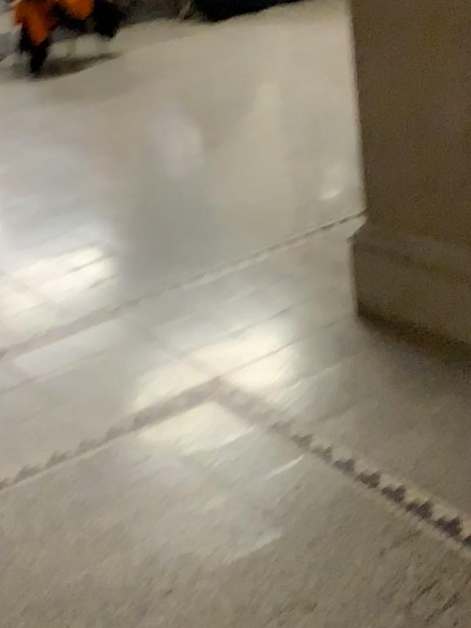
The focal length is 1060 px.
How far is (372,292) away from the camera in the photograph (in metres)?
3.08

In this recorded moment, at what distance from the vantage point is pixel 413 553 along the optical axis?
2.10 metres

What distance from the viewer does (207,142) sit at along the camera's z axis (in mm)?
4968

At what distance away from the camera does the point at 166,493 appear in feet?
7.88

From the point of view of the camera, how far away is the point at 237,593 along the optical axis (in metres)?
2.05

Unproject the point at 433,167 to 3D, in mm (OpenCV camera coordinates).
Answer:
(515, -382, 2780)

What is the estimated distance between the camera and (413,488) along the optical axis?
2.30 meters

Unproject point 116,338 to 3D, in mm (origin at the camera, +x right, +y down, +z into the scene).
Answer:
(-355, 72, 3174)

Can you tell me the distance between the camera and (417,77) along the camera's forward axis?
272cm

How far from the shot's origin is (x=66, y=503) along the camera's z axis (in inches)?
95.0

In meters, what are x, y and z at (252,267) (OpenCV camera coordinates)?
(0.06, -0.15, 3.54)

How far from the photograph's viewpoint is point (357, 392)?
8.87ft
